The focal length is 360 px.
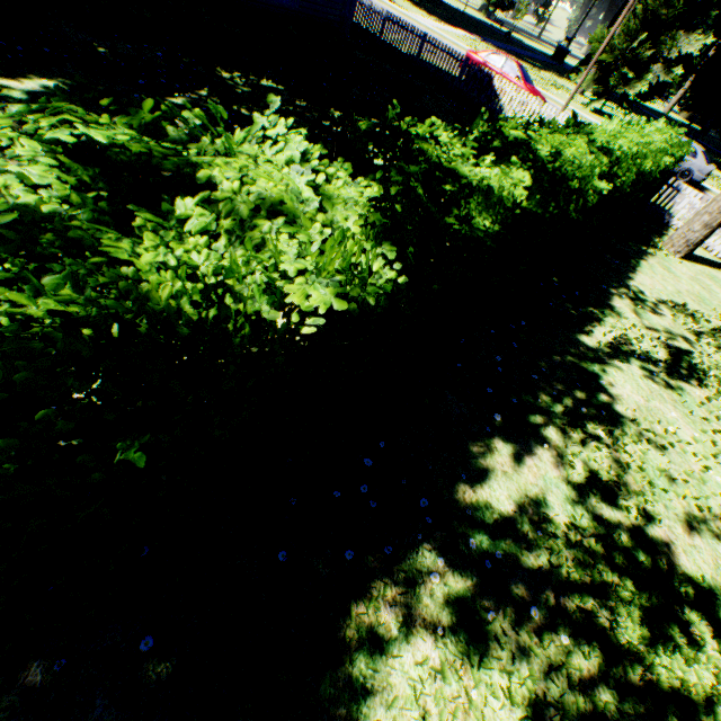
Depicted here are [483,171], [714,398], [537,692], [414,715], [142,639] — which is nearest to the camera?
[142,639]

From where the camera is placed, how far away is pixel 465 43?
31141mm

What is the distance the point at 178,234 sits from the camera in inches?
67.5

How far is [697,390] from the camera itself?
6.70m

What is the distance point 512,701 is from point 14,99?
9847 mm

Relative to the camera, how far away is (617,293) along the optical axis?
830 cm

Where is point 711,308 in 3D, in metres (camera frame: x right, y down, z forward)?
(9.36, -1.40, 9.62)

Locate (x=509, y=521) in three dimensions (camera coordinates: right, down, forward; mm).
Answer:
(1567, 1686, 3785)

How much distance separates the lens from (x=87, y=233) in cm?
146

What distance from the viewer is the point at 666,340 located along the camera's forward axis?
752 centimetres

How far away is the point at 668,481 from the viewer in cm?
492

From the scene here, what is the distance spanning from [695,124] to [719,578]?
323ft

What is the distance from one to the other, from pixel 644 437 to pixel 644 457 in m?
0.51

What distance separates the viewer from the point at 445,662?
2768mm

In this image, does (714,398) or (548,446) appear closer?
(548,446)

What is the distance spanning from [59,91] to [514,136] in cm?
470

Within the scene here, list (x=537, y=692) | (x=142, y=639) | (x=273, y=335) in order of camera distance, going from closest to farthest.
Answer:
1. (x=273, y=335)
2. (x=142, y=639)
3. (x=537, y=692)

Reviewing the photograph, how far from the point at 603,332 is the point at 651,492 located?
3236mm

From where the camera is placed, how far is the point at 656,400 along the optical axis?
6055 millimetres

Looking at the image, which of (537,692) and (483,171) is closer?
(537,692)

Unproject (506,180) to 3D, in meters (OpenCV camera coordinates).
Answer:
(1.41, -1.73, 3.47)

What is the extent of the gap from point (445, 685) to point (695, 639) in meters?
2.77

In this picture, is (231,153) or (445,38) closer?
(231,153)
